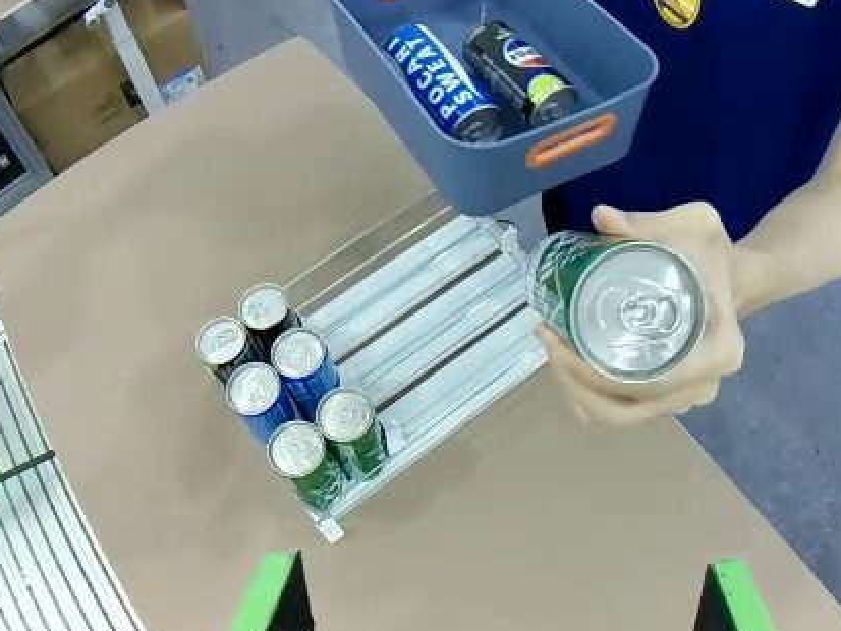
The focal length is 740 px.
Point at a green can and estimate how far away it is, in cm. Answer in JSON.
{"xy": [300, 454], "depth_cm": 62.2}
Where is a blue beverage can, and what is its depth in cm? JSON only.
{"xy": [255, 391], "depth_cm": 64.3}
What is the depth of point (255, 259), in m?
0.87
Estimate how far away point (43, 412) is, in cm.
78.1
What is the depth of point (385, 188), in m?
0.91
